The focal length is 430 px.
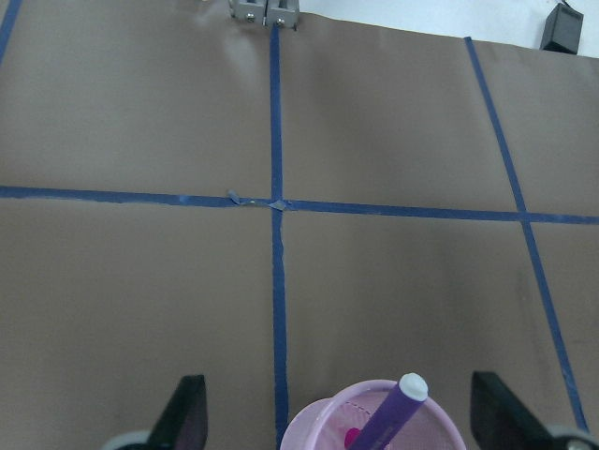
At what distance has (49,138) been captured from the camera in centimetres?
35.9

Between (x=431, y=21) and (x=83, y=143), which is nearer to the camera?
(x=83, y=143)

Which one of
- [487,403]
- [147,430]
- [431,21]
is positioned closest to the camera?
[487,403]

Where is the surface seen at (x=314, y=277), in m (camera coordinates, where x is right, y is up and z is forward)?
(0.011, -0.041, 0.355)

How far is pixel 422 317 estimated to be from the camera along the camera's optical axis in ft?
1.18

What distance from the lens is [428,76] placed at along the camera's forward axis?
480mm

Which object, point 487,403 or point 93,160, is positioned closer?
point 487,403

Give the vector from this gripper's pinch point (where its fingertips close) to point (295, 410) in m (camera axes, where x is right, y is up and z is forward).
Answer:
(-0.017, -0.073, 0.149)

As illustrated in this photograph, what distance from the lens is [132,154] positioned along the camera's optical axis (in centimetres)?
36.8

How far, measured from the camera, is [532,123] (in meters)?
0.48

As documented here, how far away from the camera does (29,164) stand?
34.6cm

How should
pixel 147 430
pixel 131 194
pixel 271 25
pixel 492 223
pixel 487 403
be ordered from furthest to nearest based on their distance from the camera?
pixel 271 25 → pixel 492 223 → pixel 131 194 → pixel 147 430 → pixel 487 403

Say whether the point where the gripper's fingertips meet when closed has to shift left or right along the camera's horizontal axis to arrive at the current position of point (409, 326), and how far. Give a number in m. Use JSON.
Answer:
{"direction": "right", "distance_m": 0.075}

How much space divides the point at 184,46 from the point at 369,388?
1.190 ft

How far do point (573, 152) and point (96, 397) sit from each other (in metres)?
0.51

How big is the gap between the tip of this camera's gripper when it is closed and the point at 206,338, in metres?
0.18

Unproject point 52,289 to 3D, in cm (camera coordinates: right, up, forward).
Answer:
(-17.9, -4.5, 31.1)

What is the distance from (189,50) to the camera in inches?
16.83

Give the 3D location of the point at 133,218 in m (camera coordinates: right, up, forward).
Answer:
(-0.134, 0.006, 0.345)

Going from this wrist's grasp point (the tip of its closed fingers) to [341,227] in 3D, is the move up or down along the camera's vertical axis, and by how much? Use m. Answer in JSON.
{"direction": "up", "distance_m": 0.057}

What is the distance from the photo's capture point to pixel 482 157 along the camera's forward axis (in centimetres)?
44.7

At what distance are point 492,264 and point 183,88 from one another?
1.076ft

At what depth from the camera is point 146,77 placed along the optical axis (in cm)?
40.4

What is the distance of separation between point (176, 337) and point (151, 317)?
0.02m

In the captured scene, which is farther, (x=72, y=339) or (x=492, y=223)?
(x=492, y=223)

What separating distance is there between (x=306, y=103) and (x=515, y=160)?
226mm

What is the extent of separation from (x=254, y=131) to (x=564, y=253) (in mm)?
318
